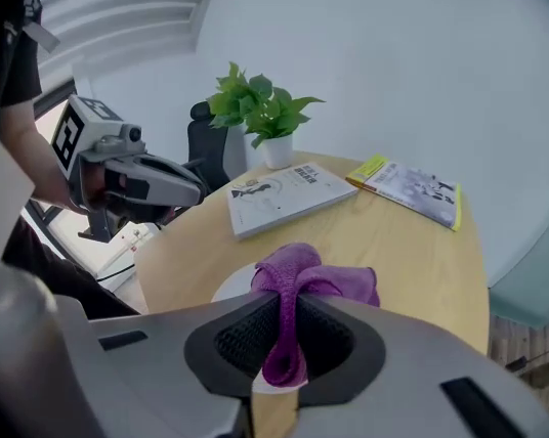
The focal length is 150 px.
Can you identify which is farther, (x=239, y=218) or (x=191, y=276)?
(x=239, y=218)

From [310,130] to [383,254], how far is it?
2.608 feet

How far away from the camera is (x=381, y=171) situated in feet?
1.093

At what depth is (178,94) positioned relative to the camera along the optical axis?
1073mm

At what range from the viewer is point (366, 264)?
187 mm

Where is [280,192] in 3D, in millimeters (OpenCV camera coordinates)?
(12, -58, 337)

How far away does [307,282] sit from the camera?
0.329 feet

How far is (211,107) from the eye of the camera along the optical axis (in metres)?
0.319

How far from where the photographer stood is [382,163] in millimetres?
367

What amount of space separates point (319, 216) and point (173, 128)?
165.1 centimetres

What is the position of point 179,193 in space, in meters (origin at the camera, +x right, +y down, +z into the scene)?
(-0.094, -0.025, 0.142)

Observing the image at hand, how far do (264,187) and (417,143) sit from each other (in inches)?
27.73

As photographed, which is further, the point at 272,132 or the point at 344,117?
the point at 344,117

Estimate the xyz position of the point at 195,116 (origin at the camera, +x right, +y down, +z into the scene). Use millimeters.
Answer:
(-723, -903, 1161)

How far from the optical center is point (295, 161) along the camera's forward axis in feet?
1.565

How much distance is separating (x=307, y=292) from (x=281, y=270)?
24 millimetres

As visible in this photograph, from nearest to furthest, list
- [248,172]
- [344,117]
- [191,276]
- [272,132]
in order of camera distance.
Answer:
[191,276] → [272,132] → [248,172] → [344,117]

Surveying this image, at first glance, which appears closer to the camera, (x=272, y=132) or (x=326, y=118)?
(x=272, y=132)

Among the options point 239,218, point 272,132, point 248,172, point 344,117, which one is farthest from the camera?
point 344,117

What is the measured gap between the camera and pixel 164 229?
34.6 cm

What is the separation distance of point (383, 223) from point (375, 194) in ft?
0.297

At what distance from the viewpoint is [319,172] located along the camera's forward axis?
38.0cm

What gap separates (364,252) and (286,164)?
1.136ft
